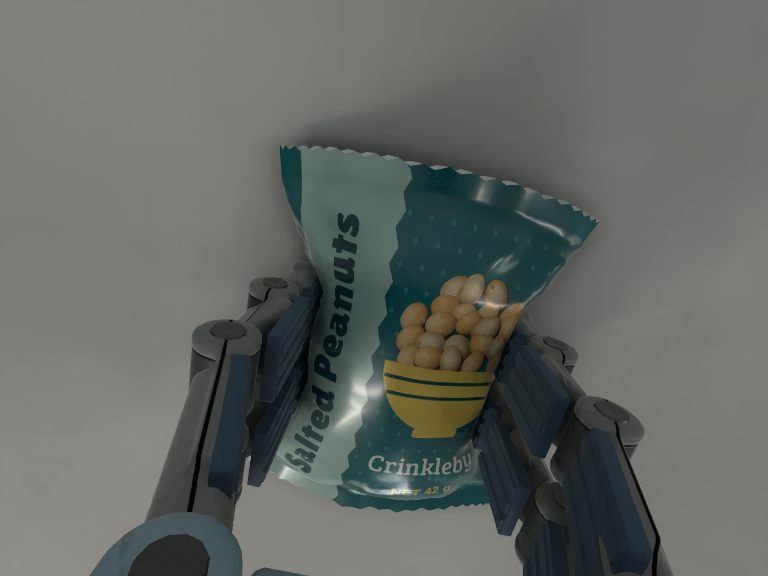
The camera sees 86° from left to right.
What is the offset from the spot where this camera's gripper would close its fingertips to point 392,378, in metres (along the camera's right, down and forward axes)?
(-0.003, 0.001, -0.020)

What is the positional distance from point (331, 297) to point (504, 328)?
0.054 meters

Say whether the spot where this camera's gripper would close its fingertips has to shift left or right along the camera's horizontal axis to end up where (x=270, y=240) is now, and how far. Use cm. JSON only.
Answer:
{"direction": "left", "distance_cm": 4.8}

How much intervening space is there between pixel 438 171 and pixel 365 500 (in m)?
0.130

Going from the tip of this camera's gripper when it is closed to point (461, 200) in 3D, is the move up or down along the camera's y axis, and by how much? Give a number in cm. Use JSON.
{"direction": "up", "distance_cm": 5.3}

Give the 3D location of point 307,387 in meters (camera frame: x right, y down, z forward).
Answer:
(-0.026, 0.034, 0.139)

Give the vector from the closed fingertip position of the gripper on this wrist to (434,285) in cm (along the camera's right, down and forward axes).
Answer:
(0.9, -2.7, -2.8)

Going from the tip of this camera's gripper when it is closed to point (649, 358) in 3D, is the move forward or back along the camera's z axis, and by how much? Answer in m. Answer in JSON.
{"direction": "forward", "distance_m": 0.018}

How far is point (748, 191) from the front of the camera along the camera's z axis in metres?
0.143

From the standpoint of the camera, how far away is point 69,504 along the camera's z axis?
20.2cm

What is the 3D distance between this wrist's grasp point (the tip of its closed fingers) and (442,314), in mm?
34

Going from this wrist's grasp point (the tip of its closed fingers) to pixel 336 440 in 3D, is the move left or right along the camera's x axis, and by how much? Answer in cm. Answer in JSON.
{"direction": "left", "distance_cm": 2.1}

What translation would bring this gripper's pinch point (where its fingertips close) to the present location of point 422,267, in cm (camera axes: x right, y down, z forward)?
(0.6, -3.2, -2.8)

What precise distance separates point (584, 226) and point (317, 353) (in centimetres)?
9.7

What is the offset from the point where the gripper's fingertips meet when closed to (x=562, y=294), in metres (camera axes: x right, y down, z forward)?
(0.063, -0.024, 0.011)

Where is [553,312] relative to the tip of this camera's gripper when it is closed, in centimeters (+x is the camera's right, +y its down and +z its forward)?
(6.1, -1.7, 1.3)

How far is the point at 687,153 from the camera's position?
0.139 metres

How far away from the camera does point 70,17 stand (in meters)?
0.133

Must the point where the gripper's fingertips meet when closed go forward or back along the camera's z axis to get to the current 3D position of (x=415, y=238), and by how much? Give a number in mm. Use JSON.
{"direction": "back", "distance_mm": 28}

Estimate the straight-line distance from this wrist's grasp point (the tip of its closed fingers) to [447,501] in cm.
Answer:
7.2
